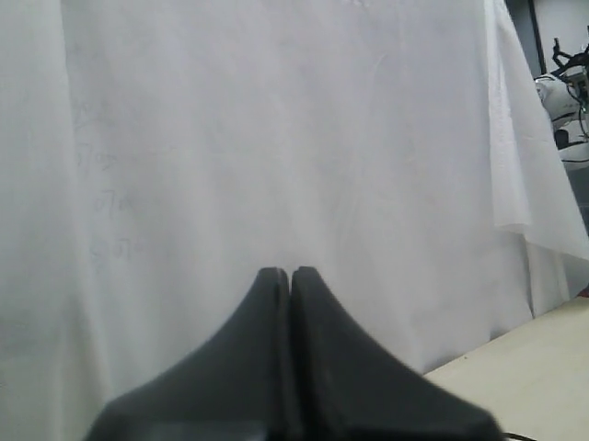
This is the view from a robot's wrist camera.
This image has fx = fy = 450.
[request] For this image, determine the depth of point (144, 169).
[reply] approximately 716 mm
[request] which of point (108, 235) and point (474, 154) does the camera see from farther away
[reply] point (474, 154)
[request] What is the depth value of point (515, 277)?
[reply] approximately 1128 mm
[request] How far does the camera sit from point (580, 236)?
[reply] approximately 1105 mm
